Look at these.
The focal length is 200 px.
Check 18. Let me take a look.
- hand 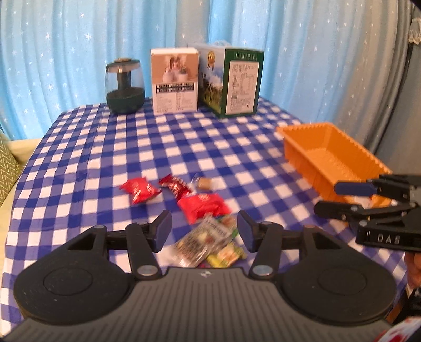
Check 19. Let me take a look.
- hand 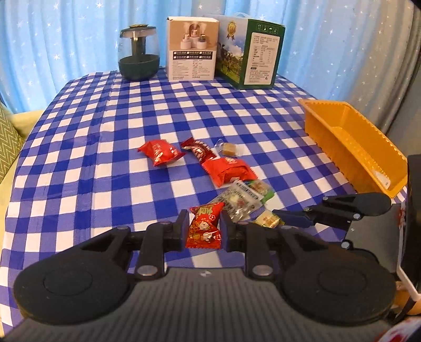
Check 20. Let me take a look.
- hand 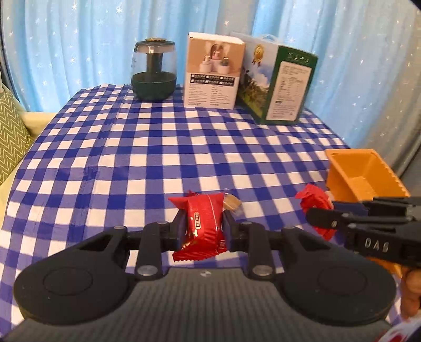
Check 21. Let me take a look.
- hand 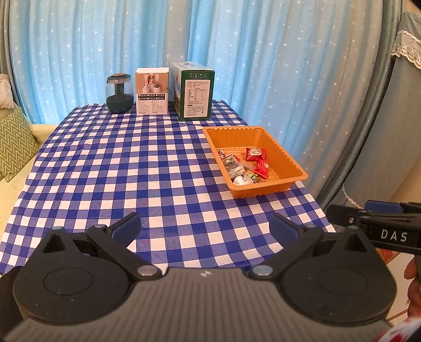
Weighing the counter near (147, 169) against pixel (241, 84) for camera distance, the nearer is the counter near (147, 169).
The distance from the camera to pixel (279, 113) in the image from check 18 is 60.5 centimetres.
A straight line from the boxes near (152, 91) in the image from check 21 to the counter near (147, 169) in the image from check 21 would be 37.0 centimetres long.
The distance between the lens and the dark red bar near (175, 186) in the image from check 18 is 31.3 centimetres.
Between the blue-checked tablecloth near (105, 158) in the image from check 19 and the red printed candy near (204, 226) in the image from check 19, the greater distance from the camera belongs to the blue-checked tablecloth.
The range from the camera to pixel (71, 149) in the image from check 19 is 28.6 centimetres.
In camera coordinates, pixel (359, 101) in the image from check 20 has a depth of 65.9 centimetres.
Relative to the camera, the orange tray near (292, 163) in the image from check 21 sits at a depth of 48.1 centimetres.
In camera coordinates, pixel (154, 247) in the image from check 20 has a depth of 7.5 centimetres.
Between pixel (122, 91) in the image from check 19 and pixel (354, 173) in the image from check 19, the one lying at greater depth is pixel (122, 91) in the image from check 19.
